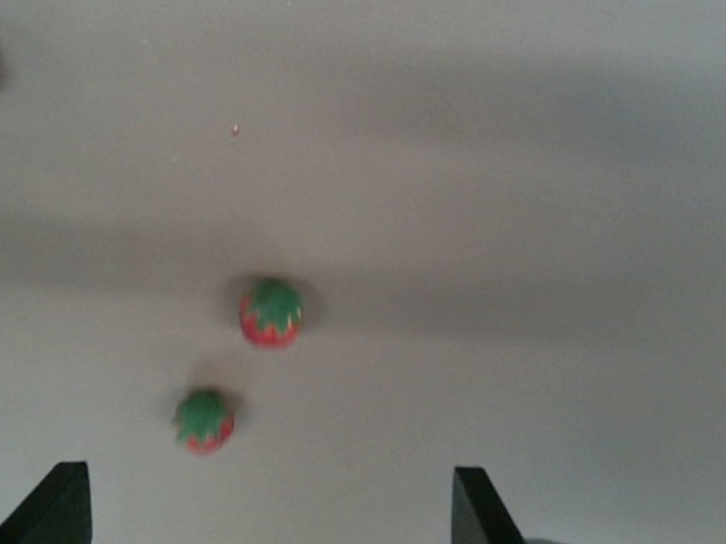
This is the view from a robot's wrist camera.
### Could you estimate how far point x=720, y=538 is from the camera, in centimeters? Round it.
41 centimeters.

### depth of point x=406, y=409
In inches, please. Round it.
14 inches.

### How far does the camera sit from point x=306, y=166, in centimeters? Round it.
28 centimeters.

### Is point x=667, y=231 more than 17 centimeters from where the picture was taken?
Yes.

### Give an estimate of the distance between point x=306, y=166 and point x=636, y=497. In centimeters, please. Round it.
29 centimeters.

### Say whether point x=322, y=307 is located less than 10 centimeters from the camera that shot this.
No.

